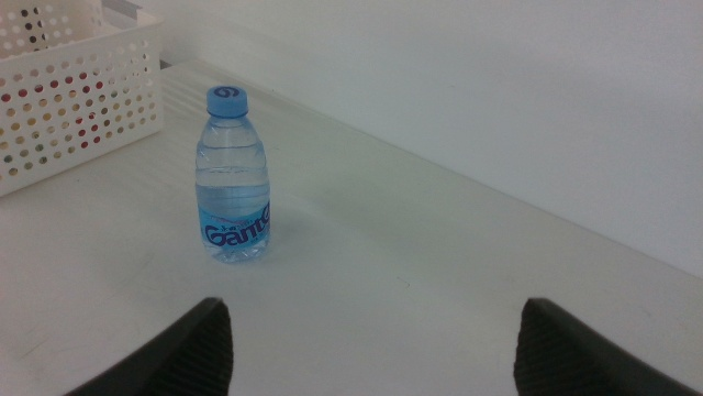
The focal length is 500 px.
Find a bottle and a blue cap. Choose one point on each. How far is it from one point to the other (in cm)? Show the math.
Bottle: pixel (233, 190), depth ≈ 41.9 cm
Blue cap: pixel (227, 106), depth ≈ 38.3 cm
Gap in the image plane ≈ 6.5 cm
Depth gap = 41.9 − 38.3 = 3.6 cm
Distance = √(gap in the image plane² + depth gap²) = √(6.5² + 3.6²) = 7.4 cm
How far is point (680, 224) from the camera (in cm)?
52.0
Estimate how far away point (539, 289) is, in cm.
49.1
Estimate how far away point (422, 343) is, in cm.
42.6
